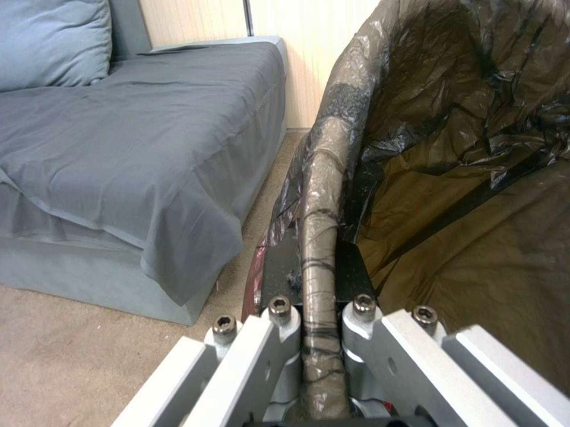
| pixel (387,67) vs pixel (158,245) farther | pixel (158,245) |
| range to pixel (58,91) (mm) | 857 |
| camera distance difference pixel (212,139) vs pixel (437,37) (mm) | 405 |
| range to pixel (275,38) (mm) | 1008 |
| pixel (419,19) observed depth (mm) | 148 |
